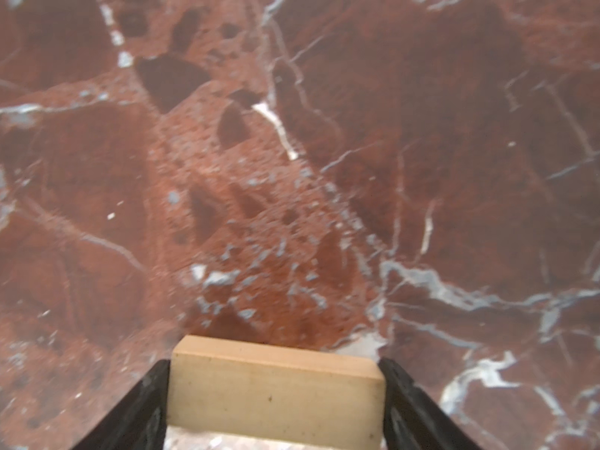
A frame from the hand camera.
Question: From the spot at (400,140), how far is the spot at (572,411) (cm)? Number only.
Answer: 11.9

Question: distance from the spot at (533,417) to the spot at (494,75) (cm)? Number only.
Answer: 12.8

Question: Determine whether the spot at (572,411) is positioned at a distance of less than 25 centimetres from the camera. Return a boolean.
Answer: True

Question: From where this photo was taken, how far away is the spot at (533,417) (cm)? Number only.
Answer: 11.0

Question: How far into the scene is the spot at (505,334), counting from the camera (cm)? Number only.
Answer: 11.0

